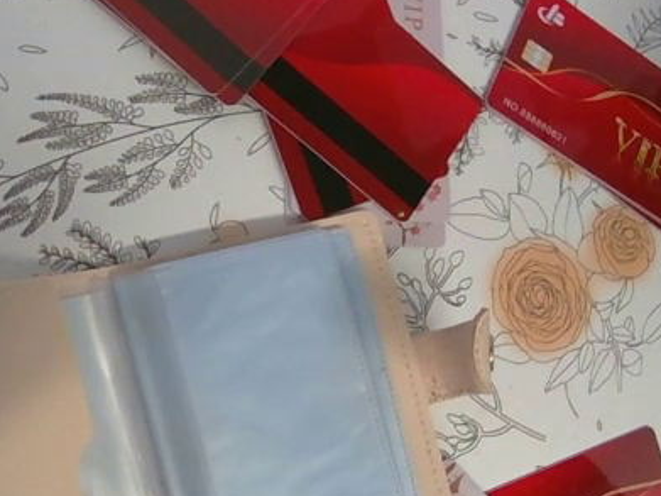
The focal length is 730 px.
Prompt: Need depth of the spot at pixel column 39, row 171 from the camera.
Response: 195 millimetres

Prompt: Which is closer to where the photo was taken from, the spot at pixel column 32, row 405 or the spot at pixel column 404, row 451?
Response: the spot at pixel column 32, row 405

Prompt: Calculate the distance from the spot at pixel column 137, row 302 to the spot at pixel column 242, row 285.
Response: 29 millimetres

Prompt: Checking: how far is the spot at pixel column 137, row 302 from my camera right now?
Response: 191 millimetres

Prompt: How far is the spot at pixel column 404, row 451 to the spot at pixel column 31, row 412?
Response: 107 millimetres

